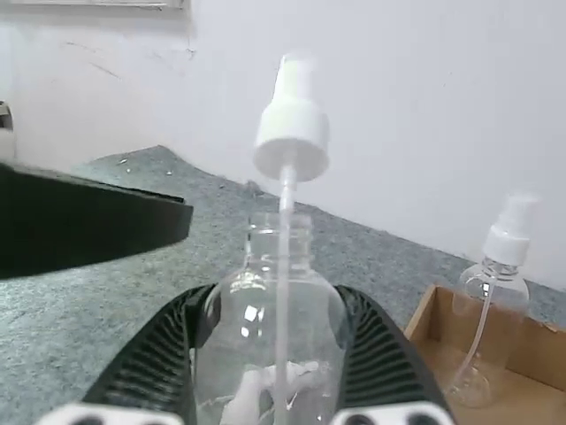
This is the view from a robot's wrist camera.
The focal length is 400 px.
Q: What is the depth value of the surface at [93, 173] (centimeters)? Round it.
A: 64
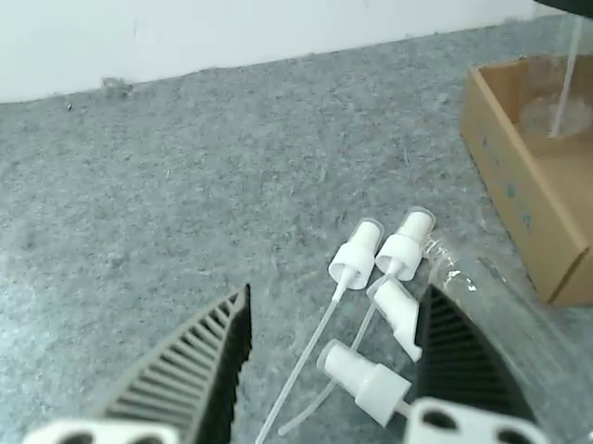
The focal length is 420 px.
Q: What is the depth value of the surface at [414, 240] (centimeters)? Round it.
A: 24
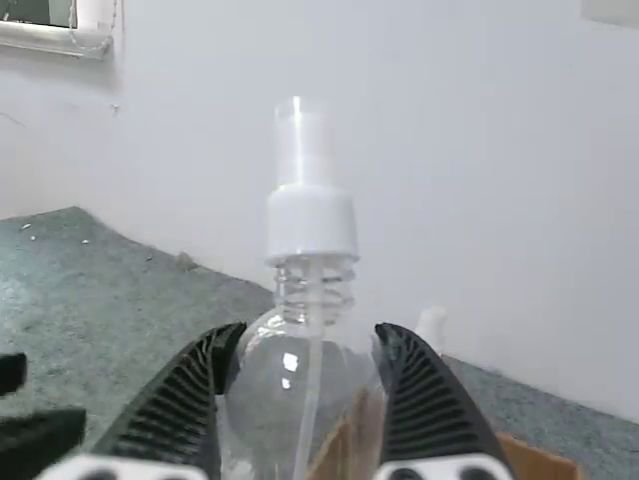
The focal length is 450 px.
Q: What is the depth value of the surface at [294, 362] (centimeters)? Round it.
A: 11
